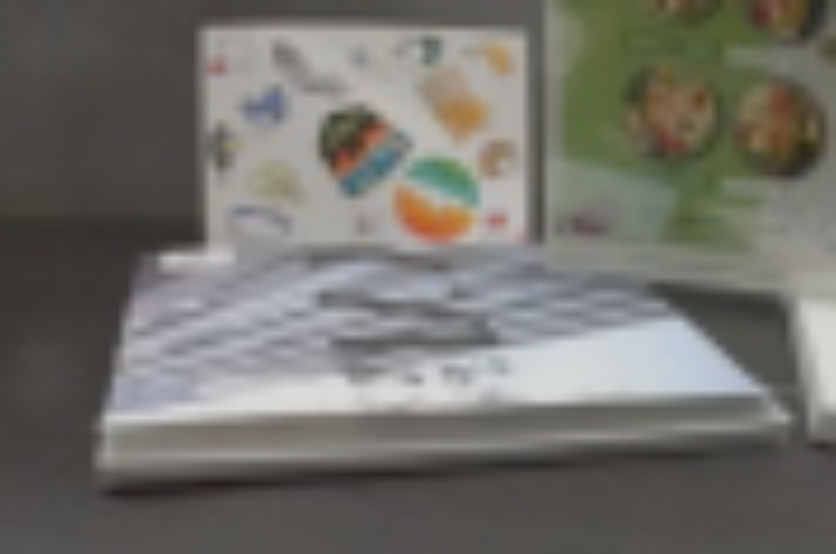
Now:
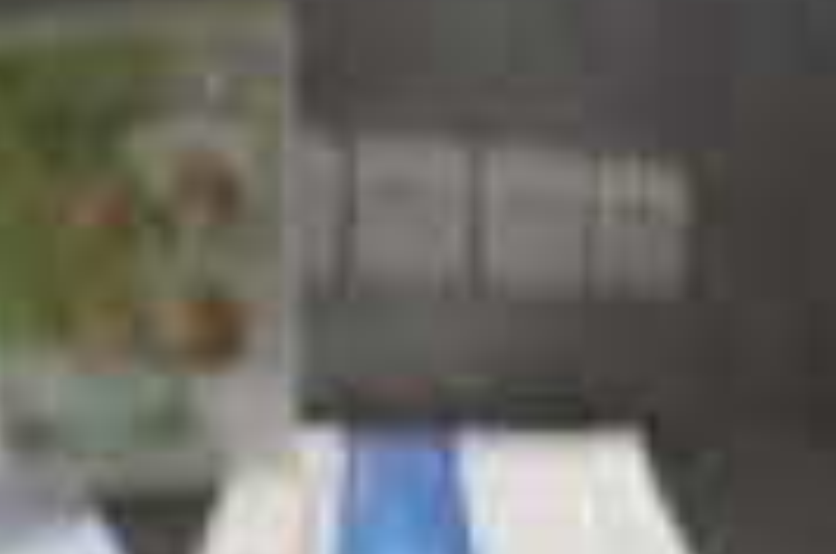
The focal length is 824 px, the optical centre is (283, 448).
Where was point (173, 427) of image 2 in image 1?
[735, 237]
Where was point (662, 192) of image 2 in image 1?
out of view
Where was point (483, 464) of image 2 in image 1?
out of view
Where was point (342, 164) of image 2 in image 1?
out of view
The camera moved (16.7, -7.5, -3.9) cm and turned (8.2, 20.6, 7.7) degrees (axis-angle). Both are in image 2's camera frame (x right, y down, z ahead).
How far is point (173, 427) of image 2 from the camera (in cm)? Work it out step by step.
Same point in image 1: (735, 237)
Lens distortion: too large to triangulate
Estimated depth ≈ 56.4 cm
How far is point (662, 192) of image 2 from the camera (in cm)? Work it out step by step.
Same point in image 1: out of view, so can't triangulate
Estimated depth ≈ 62.2 cm
